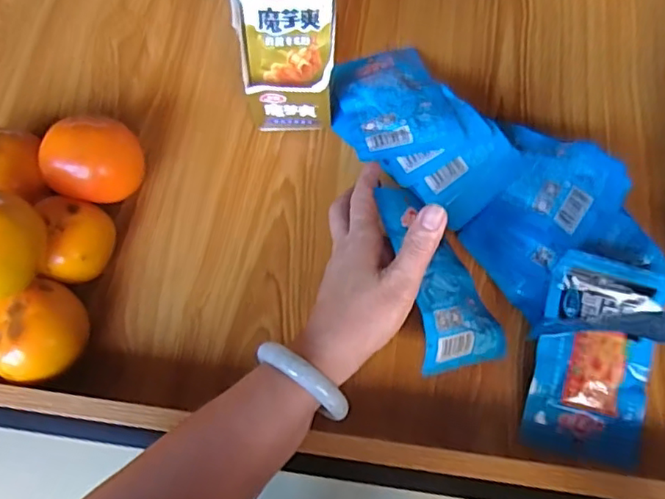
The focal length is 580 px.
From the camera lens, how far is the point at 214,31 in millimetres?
581

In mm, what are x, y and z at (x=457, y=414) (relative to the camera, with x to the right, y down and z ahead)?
(97, 128, 460)

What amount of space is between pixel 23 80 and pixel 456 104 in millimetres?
425

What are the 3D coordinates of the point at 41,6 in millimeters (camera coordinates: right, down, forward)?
(-310, -259, 599)

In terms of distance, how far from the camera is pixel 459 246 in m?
0.497

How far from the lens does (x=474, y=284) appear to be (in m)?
0.485

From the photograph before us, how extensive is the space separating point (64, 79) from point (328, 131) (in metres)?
0.271

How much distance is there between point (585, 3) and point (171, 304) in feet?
1.593

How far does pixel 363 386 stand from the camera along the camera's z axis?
1.526 ft

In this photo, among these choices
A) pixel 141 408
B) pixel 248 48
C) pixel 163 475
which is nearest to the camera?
pixel 163 475

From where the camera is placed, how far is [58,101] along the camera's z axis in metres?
0.557

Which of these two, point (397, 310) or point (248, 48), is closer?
point (397, 310)

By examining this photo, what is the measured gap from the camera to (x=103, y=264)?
48.7cm

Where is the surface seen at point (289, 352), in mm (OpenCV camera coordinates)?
(-29, 68, 387)

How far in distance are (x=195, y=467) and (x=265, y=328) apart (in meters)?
0.144

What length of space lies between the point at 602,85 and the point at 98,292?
0.489 meters

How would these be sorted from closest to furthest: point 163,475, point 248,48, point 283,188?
point 163,475
point 248,48
point 283,188

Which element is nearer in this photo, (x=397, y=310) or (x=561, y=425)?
(x=397, y=310)

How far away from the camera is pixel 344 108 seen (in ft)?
1.711

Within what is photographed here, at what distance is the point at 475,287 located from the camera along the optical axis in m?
0.484

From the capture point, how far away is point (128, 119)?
21.55 inches

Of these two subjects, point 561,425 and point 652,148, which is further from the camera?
point 652,148

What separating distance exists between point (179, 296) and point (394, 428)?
0.208 m
